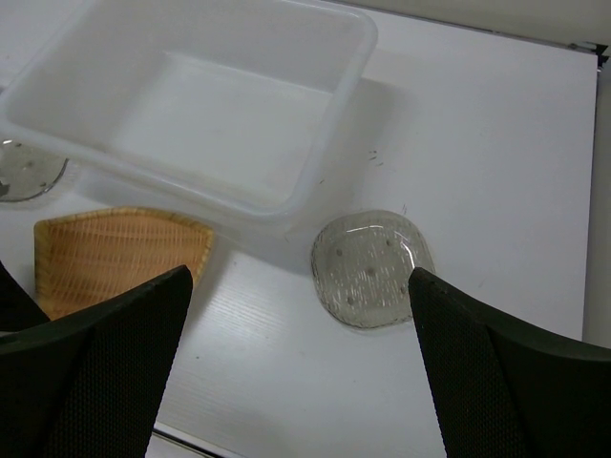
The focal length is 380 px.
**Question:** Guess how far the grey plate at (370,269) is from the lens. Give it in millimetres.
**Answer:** It's roughly 465 millimetres from the lens.

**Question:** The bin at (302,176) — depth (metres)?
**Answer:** Around 0.383 metres.

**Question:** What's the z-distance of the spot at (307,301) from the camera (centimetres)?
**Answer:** Looks like 45.4 centimetres.

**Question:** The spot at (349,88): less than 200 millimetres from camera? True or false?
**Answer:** false

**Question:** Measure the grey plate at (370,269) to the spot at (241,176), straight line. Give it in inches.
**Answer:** Estimated: 8.7 inches.

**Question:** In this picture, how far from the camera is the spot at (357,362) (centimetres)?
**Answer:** Somewhere near 42.5 centimetres.

